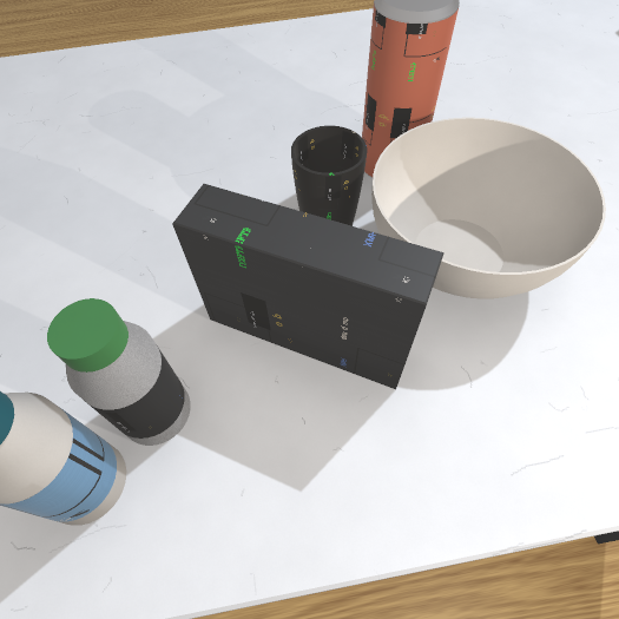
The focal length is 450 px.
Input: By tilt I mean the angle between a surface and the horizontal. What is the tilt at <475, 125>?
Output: around 87 degrees
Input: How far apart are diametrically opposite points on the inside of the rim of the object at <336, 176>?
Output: around 1.8 inches
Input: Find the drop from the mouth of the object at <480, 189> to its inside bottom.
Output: around 2.5 inches
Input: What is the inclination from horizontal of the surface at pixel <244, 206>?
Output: around 0 degrees
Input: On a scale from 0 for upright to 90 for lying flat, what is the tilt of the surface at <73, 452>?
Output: around 0 degrees
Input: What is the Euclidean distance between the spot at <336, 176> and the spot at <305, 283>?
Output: around 3.7 inches
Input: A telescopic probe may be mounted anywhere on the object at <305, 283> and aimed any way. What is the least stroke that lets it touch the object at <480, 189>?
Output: around 0.8 inches
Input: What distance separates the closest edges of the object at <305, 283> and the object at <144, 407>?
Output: around 1.9 inches
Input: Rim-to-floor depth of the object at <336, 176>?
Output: around 2.6 inches
